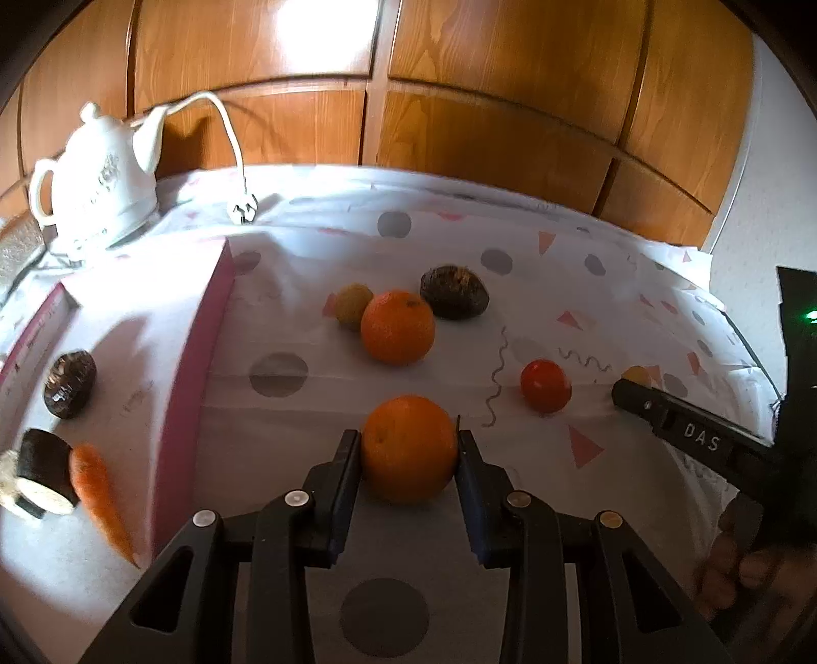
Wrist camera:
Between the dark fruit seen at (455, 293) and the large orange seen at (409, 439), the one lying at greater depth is the dark fruit.
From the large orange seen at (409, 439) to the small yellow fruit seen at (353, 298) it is 0.10 m.
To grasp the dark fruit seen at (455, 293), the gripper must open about 0.05 m.
